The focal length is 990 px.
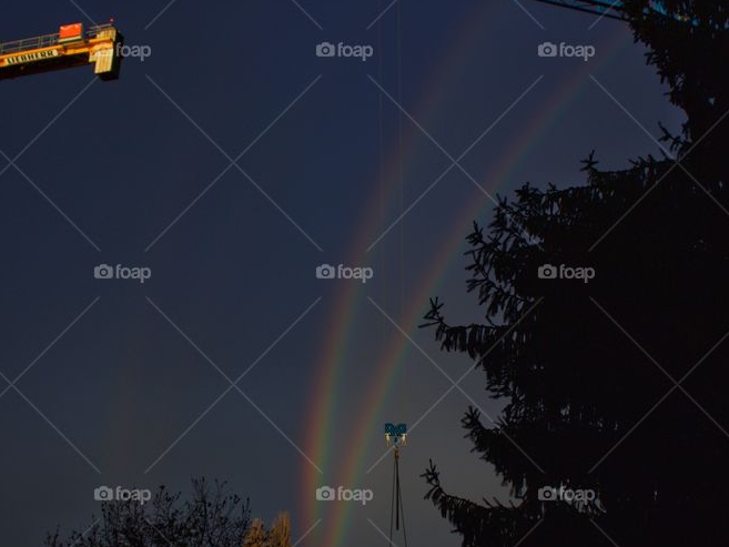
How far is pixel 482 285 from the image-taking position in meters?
14.1

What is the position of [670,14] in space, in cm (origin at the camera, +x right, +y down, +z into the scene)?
(425, -359, 1402)

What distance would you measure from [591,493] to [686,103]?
5.56m

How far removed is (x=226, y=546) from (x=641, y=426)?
11161 millimetres

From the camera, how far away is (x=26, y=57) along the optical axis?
5820cm

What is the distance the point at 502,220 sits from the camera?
14.1 metres

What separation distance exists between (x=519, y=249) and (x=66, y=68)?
50.3 meters

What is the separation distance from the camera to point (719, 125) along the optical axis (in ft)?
44.0

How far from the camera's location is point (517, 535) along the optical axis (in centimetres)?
1269

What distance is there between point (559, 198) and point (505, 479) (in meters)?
4.03

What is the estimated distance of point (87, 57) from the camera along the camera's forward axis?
2228 inches

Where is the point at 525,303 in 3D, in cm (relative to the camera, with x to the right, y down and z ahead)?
(224, 42, 1385)

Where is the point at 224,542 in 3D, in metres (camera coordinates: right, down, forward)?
(-3.00, 5.77, 20.98)

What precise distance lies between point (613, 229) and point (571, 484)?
338 centimetres

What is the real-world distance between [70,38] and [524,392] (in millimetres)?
49654

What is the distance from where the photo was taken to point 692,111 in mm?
13939

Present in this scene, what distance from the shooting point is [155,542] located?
20.1 m

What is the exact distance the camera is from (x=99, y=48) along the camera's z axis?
182 feet
